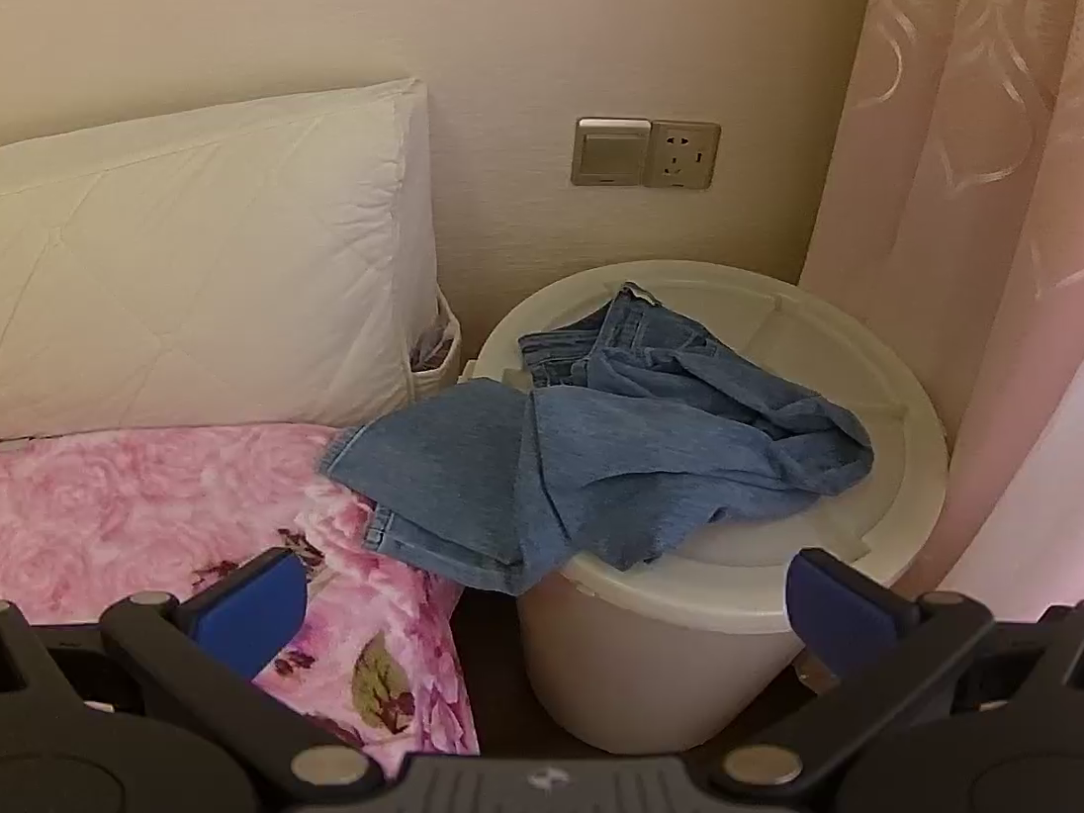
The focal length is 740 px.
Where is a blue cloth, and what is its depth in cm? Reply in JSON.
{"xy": [647, 434], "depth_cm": 53.4}
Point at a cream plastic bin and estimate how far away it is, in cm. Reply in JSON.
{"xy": [652, 658], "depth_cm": 64.9}
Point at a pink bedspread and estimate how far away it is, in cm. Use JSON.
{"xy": [377, 653], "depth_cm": 51.2}
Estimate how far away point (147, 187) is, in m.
0.593
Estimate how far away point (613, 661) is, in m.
0.685
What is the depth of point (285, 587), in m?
0.127
